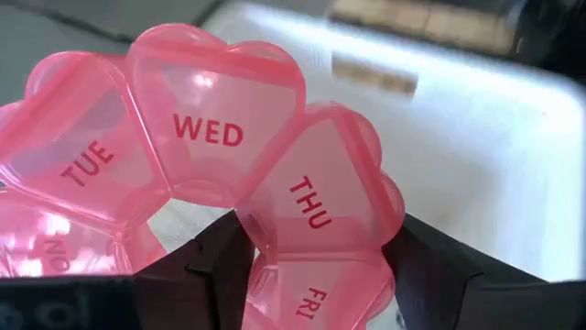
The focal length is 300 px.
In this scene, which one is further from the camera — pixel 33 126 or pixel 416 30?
pixel 416 30

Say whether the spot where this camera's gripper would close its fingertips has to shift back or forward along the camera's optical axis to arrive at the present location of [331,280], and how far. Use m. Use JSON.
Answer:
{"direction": "back", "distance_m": 0.021}

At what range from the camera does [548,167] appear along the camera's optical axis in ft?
0.645

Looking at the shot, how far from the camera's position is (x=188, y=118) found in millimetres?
82

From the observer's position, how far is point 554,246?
0.166 m

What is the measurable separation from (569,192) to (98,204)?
0.769ft

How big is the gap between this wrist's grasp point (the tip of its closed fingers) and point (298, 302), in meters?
0.030

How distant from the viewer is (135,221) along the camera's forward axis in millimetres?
92

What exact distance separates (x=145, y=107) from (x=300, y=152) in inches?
1.78

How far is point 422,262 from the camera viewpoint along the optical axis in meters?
0.076

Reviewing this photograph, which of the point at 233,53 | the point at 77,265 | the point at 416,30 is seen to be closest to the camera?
the point at 233,53

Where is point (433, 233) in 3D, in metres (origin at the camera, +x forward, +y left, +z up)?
(0.081, -0.038, -0.018)

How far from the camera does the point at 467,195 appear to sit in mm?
325

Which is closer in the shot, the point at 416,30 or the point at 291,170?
the point at 291,170

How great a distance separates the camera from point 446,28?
1.811 feet

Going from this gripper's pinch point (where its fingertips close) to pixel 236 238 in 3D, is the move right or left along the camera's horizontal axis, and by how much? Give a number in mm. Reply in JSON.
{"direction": "left", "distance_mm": 25}

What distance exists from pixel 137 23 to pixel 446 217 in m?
2.505

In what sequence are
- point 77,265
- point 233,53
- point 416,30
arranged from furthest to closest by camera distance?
point 416,30, point 77,265, point 233,53

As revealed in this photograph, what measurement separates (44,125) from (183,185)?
0.143 feet

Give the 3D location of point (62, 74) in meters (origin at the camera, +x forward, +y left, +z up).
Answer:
(0.084, 0.066, 0.026)

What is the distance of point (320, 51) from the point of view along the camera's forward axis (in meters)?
0.276

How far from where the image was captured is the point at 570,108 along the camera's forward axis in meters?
0.196

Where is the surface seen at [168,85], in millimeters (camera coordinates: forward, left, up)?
(80, 34, 22)

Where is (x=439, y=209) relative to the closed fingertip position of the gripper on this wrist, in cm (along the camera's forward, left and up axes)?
(27.1, -17.5, -3.5)

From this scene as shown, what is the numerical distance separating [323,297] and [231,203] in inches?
1.58

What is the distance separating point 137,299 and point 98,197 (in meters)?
0.067

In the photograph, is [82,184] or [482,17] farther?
[482,17]
